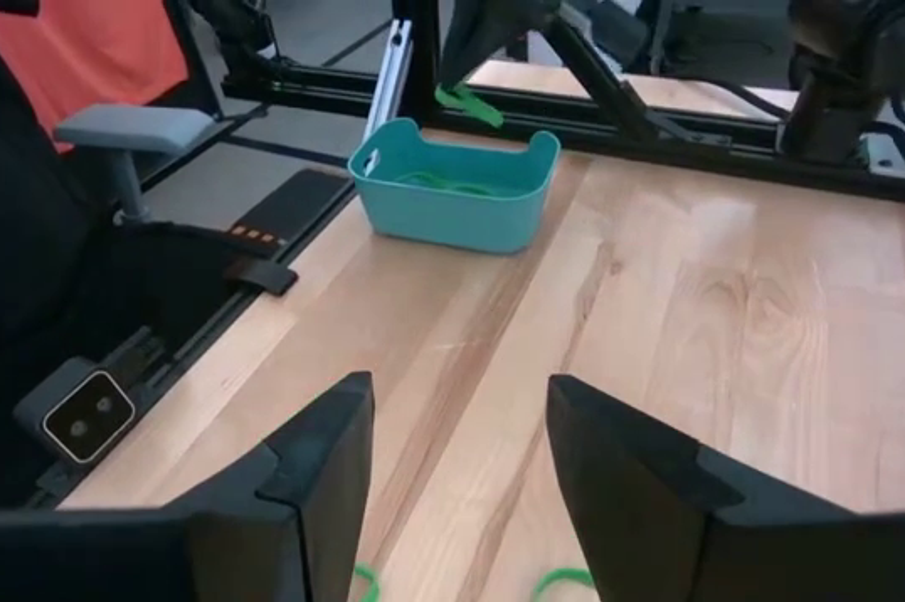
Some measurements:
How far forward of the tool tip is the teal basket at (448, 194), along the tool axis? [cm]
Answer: 29.2 cm in the pointing direction.
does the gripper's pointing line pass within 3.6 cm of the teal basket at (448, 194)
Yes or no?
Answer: Yes.
